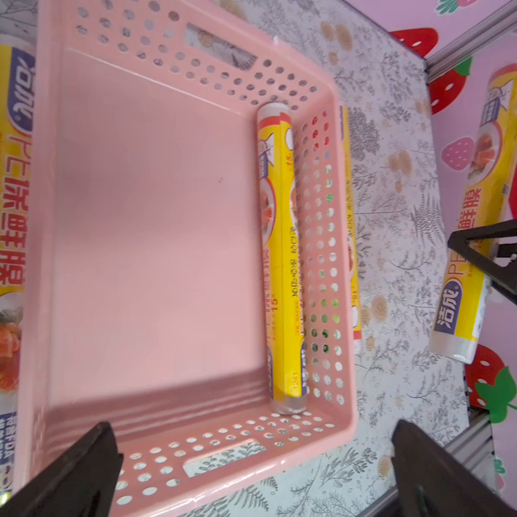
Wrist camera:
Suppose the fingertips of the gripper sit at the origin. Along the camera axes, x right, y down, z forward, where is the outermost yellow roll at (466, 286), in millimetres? (207, -31, 197)
